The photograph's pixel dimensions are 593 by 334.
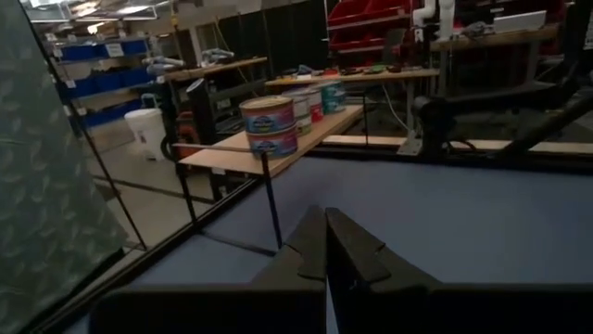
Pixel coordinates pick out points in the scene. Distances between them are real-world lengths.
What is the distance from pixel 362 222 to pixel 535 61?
7.604 ft

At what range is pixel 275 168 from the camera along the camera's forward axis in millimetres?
453

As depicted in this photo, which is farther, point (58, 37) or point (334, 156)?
point (58, 37)

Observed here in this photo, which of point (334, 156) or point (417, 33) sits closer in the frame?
point (334, 156)

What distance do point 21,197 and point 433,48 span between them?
9.218 feet

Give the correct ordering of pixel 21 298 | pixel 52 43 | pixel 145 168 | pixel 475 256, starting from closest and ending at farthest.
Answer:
pixel 475 256, pixel 21 298, pixel 145 168, pixel 52 43

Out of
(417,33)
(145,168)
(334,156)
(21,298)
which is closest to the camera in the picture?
(334,156)

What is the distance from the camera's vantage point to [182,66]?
3.77 metres

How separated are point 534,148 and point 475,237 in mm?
355

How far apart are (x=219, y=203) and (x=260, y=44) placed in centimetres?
493.6

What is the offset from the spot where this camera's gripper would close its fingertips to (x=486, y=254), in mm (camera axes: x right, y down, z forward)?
(263, 104, 321)

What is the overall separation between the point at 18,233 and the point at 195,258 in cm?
142.2

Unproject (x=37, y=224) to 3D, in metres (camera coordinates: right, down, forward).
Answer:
(-1.274, 0.270, 1.447)

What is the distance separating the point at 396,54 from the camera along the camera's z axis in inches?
118.26

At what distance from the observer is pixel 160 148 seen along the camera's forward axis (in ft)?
11.65

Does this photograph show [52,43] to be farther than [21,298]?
Yes

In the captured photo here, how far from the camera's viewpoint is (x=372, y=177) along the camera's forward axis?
0.70m

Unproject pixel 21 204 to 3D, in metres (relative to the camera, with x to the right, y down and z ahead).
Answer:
(-1.298, 0.164, 1.390)

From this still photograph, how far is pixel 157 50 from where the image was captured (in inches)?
214.26

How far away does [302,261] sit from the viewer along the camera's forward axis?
0.07 metres

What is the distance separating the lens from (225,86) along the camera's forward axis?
12.867 ft

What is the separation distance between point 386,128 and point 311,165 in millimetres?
2929

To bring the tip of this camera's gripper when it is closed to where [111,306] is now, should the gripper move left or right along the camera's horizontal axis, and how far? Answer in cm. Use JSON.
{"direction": "left", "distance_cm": 3.3}

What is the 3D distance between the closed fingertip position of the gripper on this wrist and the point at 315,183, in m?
0.62

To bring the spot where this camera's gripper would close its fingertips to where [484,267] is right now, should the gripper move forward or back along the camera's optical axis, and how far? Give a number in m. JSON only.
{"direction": "forward", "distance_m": 0.300}

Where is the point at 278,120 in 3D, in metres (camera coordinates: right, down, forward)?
(-0.031, -0.076, 0.460)

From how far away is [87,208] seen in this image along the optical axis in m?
1.66
